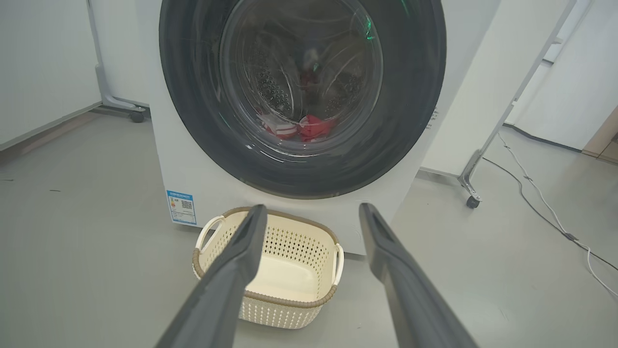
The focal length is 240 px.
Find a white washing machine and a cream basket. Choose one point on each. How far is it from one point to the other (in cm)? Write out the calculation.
White washing machine: at (297, 105), depth: about 51.0 cm
Cream basket: at (292, 286), depth: about 55.6 cm
Gap across the image: about 41.4 cm
Depth gap = 55.6 - 51.0 = 4.6 cm
Straight-line distance = sqrt(gap across the image^2 + depth gap^2) = sqrt(41.4^2 + 4.6^2) = 41.7 cm
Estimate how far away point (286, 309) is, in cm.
37.9
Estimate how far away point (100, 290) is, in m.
0.474
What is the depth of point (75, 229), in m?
0.581
